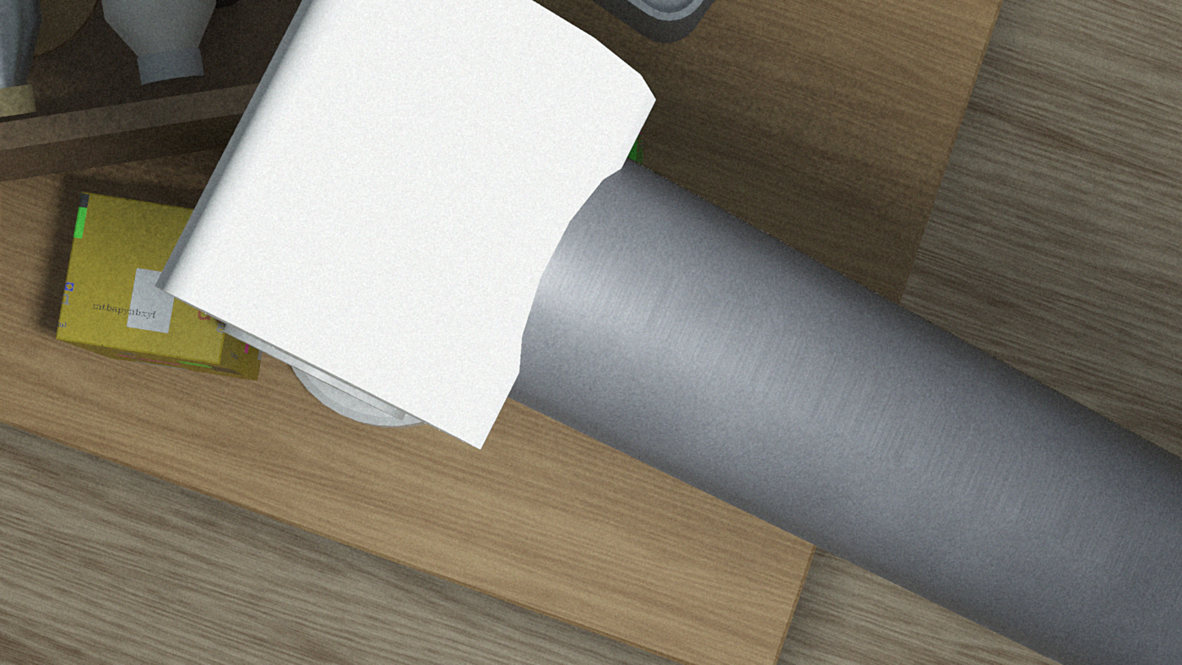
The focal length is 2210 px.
I want the one farther from the camera, the box at 128,299 or the spot at pixel 920,588.
the box at 128,299
How far away from the viewer does the spot at pixel 639,148 sit?
approx. 100.6 cm
Between the spot at pixel 267,599 and the spot at pixel 138,315, what's closest to the camera?
the spot at pixel 138,315
